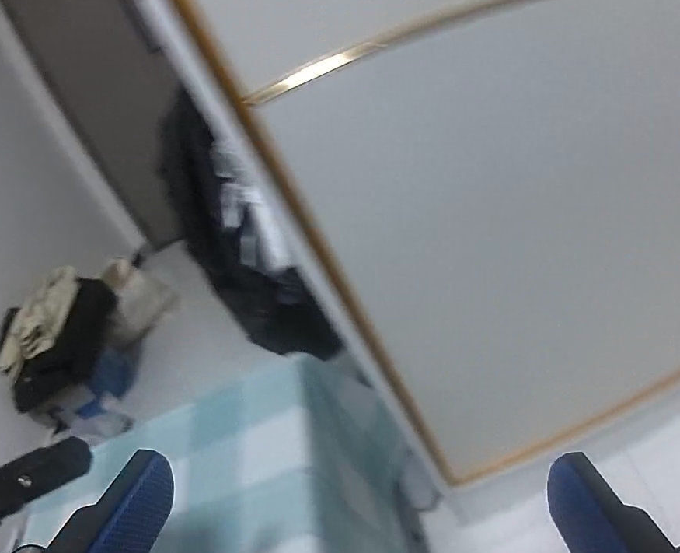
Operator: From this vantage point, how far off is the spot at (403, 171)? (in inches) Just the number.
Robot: 15.1
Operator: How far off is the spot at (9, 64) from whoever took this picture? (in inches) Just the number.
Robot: 76.6
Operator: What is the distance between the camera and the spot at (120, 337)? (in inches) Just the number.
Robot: 65.7
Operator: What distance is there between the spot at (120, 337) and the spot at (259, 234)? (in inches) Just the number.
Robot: 55.1
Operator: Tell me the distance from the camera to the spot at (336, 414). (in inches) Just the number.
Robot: 20.3
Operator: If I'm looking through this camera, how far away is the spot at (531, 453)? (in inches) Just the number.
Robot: 23.3
